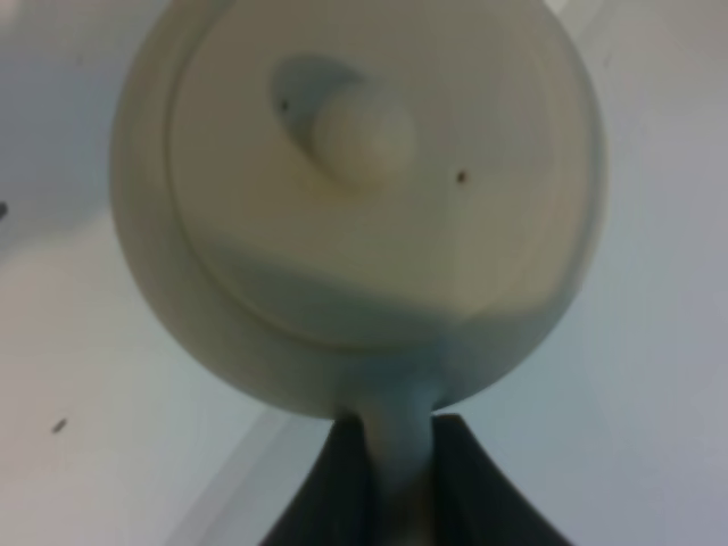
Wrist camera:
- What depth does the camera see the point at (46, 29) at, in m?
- 0.176m from the camera.
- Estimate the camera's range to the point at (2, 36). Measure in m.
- That's 0.168m.
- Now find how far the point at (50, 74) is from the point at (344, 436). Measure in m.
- Estimated: 0.136m.
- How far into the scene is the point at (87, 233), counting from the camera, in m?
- The camera is 0.233m from the point at (87, 233).
